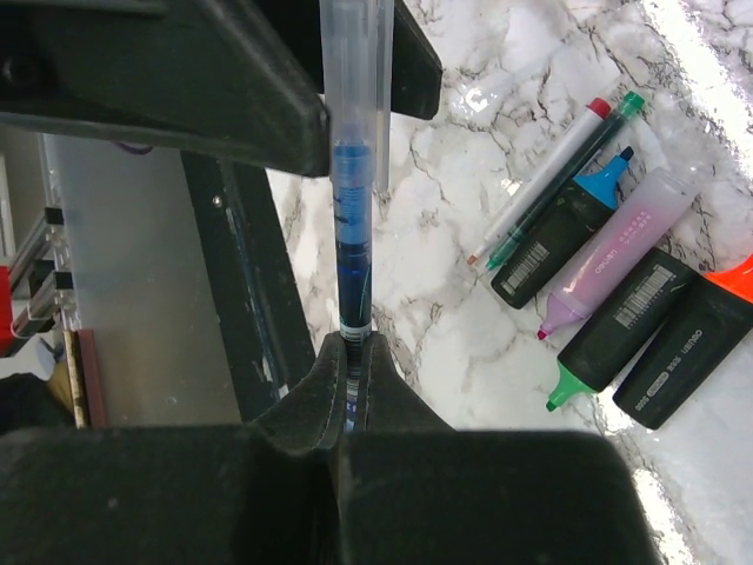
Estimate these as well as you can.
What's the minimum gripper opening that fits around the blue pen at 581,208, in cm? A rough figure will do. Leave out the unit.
3
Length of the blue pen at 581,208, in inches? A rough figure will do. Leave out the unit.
4
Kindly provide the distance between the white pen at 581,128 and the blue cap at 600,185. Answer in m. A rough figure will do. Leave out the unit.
0.03
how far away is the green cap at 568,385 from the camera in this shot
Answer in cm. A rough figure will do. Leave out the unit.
24
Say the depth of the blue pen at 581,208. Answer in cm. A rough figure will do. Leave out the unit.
23
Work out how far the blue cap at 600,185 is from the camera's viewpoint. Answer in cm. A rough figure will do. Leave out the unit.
23
